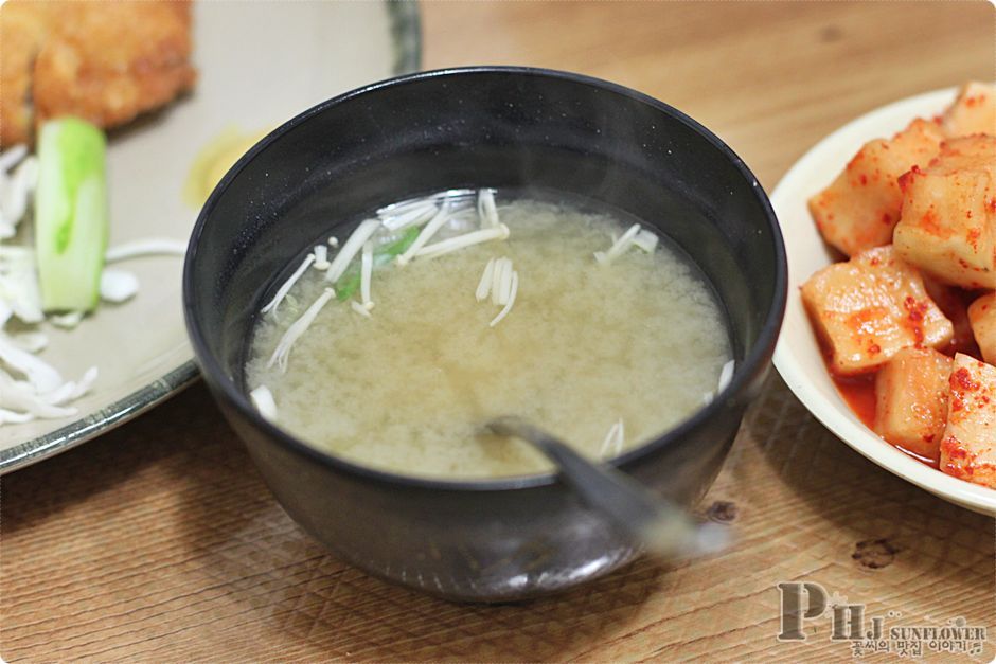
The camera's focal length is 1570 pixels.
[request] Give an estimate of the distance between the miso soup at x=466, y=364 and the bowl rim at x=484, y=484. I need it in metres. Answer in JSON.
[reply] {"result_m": 0.059}
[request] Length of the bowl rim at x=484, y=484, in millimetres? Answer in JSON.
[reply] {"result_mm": 105}
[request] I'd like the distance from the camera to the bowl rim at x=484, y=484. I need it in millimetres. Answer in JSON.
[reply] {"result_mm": 259}
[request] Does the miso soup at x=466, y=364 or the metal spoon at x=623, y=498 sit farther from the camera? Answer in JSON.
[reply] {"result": "miso soup"}
